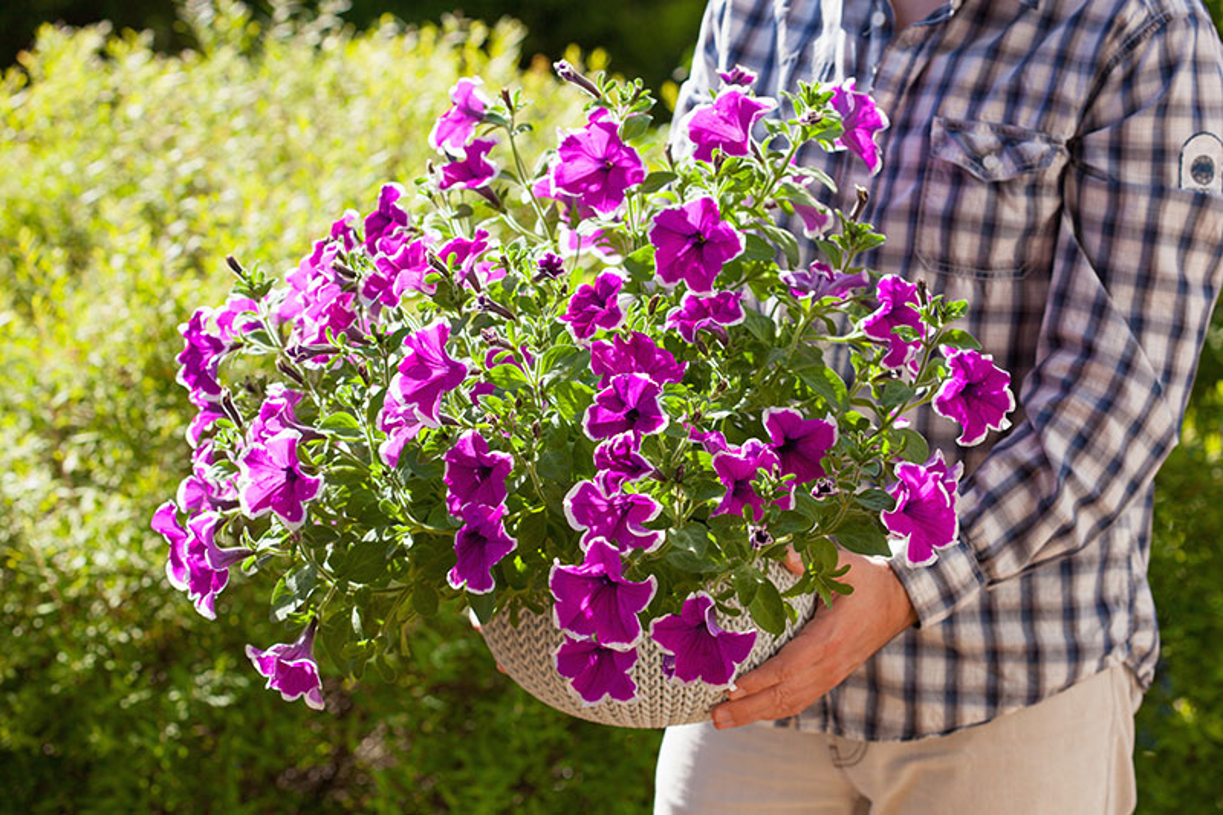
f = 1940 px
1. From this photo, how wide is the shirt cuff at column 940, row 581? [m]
About 0.058 m across.
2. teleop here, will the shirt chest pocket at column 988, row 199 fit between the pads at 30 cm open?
yes
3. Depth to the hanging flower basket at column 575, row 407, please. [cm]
Approximately 125.7 cm.
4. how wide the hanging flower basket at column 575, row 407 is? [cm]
55.0 cm
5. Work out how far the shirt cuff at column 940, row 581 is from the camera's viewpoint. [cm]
Close to 145.4 cm.
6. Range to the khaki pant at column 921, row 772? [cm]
Close to 156.0 cm.
